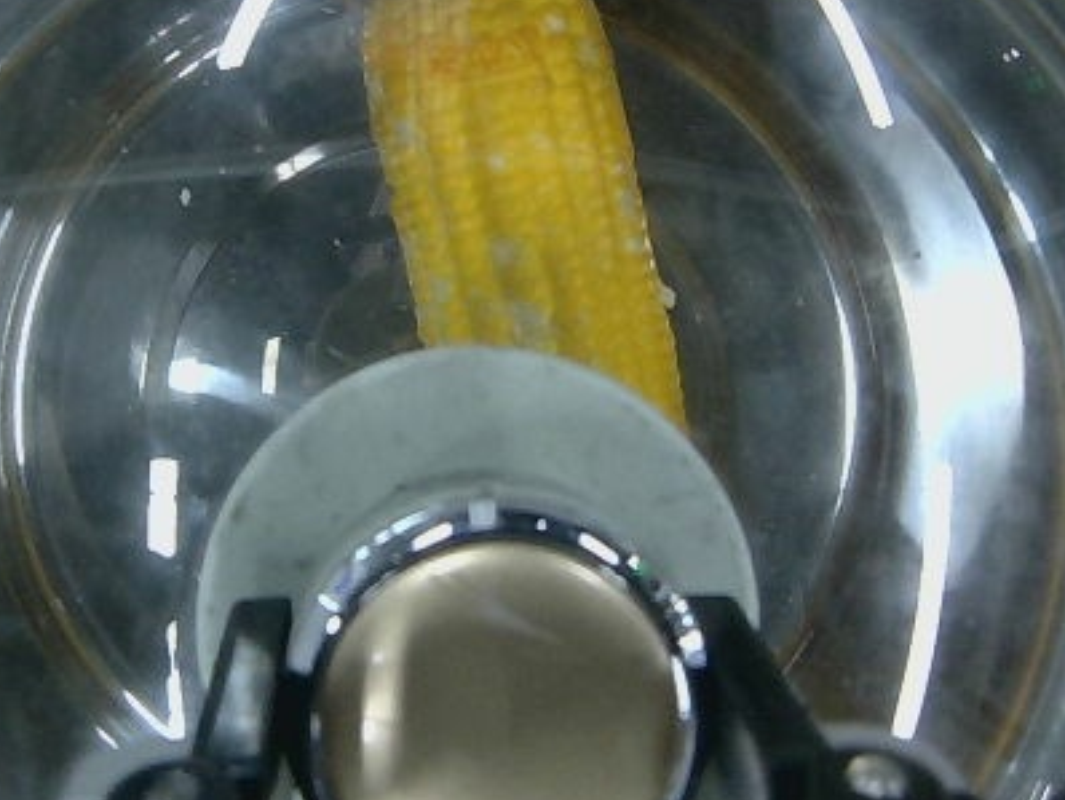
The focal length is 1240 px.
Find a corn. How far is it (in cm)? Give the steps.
Pixel: (496, 103)
Edge pixels: (400, 229), (635, 177)
Span in pixels = sqrt((635 - 400)^2 + (229 - 177)^2) = 241 px
Real span: about 4.6 cm
Depth = focal length * real span / span in pixels = 1240 * 4.6 / 241 = 23.7 cm
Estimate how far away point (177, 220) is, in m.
0.29
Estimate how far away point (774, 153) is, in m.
0.27
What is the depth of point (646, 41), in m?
0.24
